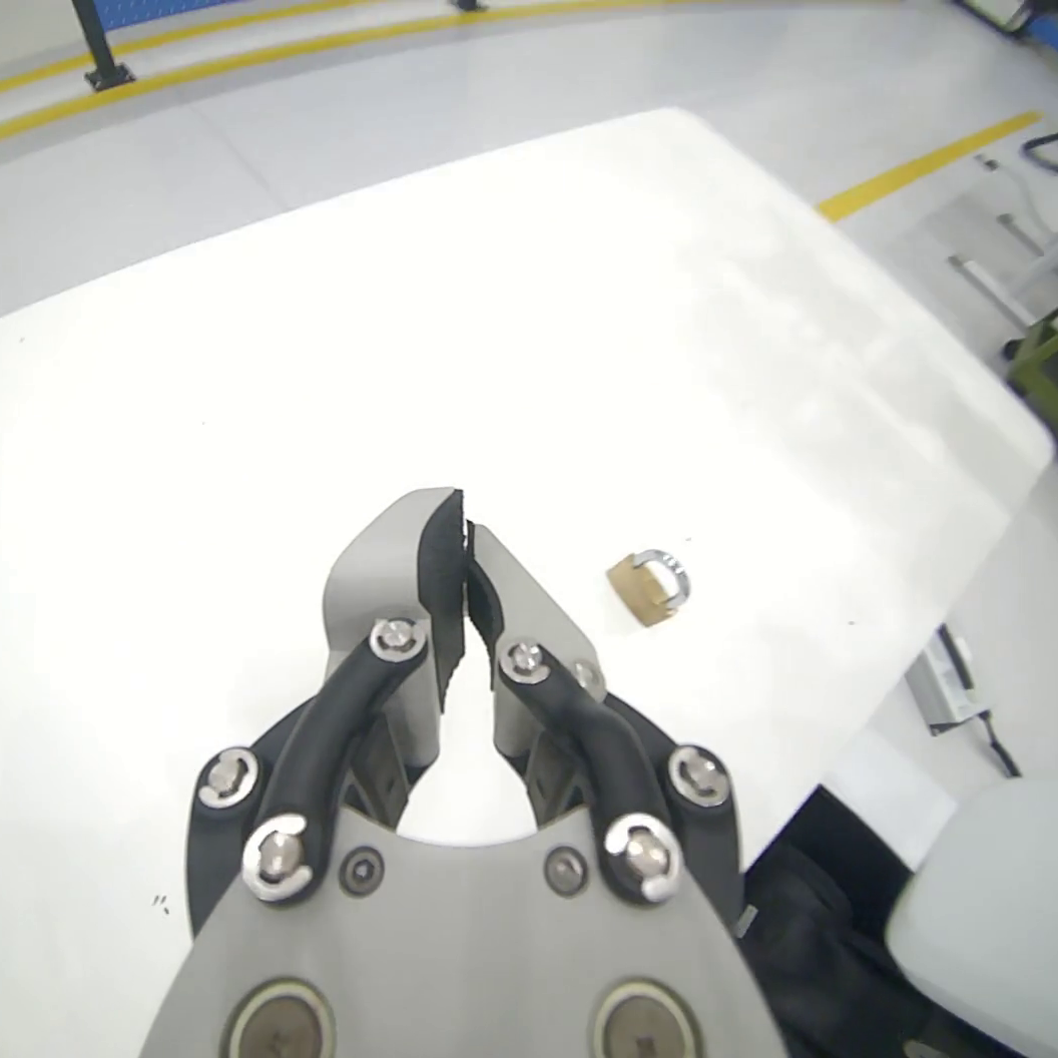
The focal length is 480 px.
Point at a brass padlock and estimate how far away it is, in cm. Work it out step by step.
Pixel: (632, 578)
Opposite edges: (631, 555), (674, 612)
Size in the image = √((674 − 631)² + (612 − 555)²) = 71 px
Actual size ≈ 4.3 cm
Distance = focal length × actual size ÷ size in the image = 480 × 4.3 ÷ 71 = 29.1 cm
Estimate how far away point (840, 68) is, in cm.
213.3
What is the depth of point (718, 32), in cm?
205.3
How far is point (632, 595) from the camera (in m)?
0.304
